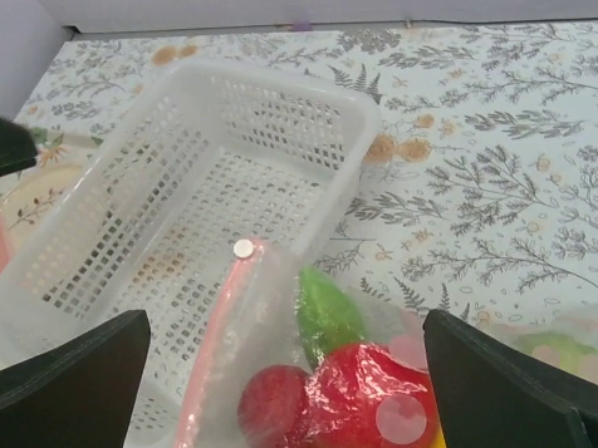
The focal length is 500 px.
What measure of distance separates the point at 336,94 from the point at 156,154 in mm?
201

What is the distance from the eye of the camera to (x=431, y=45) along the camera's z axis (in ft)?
1.914

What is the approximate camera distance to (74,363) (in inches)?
3.84

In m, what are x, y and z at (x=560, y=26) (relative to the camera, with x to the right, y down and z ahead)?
(0.277, -0.208, 0.540)

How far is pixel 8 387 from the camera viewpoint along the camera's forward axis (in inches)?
3.28

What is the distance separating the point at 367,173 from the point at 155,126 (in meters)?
0.224

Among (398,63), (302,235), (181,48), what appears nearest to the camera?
(302,235)

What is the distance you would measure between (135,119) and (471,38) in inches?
14.97

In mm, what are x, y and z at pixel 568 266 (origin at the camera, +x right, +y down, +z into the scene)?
(223, 36, 408)

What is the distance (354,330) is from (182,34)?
0.616 m

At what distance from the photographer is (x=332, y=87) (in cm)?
44.5

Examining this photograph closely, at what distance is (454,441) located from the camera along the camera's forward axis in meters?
0.121

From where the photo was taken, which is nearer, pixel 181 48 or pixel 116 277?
pixel 116 277

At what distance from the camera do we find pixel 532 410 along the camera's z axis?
0.083 metres

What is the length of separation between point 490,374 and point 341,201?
0.347 metres

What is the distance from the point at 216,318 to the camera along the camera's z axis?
34.8cm

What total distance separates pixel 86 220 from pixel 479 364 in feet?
1.537

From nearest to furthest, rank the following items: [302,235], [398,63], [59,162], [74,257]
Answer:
[302,235] < [74,257] < [398,63] < [59,162]

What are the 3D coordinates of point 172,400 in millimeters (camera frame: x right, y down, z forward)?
(-118, 165, 447)

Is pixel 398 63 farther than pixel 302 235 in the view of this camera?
Yes

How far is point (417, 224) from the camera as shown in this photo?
1.546 feet

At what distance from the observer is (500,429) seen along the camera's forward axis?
0.095 m

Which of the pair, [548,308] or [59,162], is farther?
[59,162]
